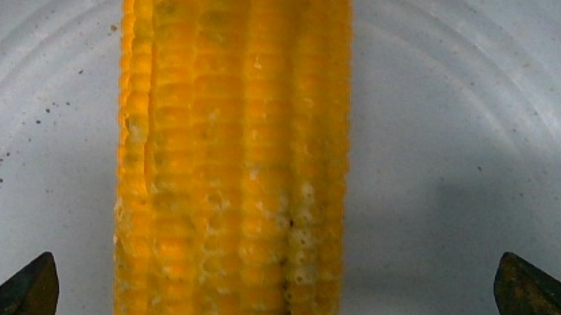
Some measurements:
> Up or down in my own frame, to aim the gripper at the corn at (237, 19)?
Up.
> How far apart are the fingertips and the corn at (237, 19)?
0.045 metres.
